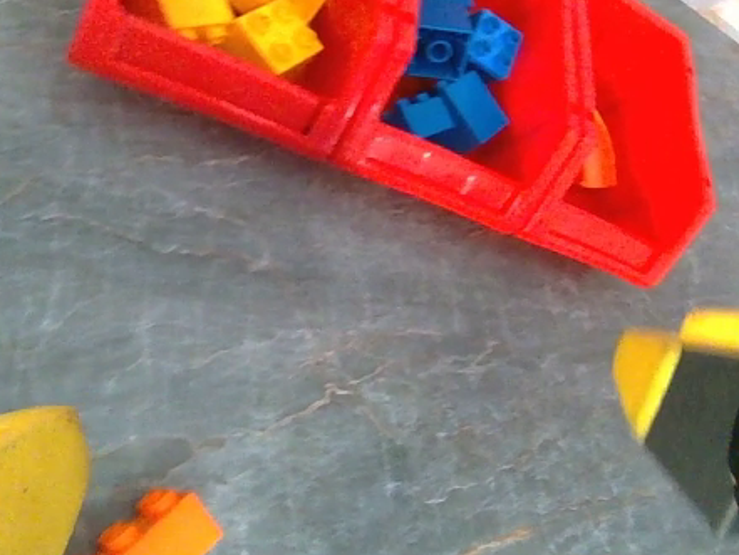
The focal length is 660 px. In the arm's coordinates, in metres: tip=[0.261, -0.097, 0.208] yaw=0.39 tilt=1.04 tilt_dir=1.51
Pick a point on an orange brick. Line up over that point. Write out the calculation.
Orange brick: at (144, 545)
Spot straight below the gripper: (86, 477)
Error right in the picture ≈ 0.015 m
Error up in the picture ≈ -0.021 m
Picture right, in the arm's axes = (cos(yaw), sin(yaw)) = (cos(0.39), sin(0.39)) = (0.925, 0.380)
Picture up, in the arm's axes = (-sin(yaw), cos(yaw)) = (-0.380, 0.925)
Move = error right · picture right + error up · picture up = 0.015 · (0.925, 0.380) + (-0.021) · (-0.380, 0.925) = (0.022, -0.014) m
Goal = tip + move = (0.261, -0.097) + (0.022, -0.014) = (0.283, -0.111) m
Distance to move = √(0.022² + (-0.014)²) = 0.026 m
Lined up before moving (within 0.02 m)? 0.026 ≥ 0.02, so no
